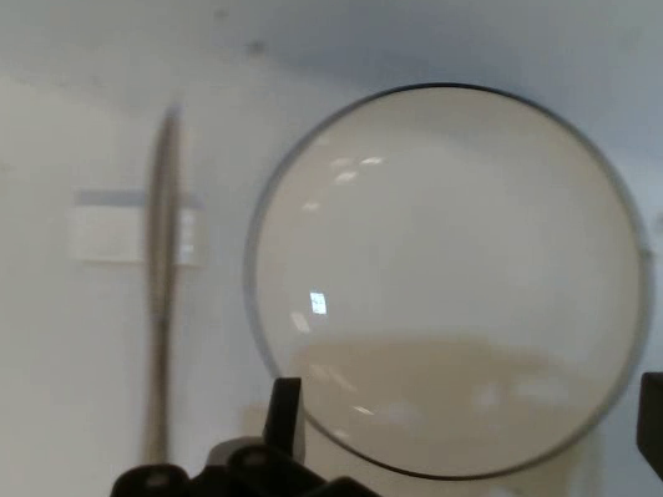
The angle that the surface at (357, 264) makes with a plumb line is 87 deg.
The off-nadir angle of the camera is 15 deg.
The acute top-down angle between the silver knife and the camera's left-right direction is 90 deg.
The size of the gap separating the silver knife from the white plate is 41 mm.
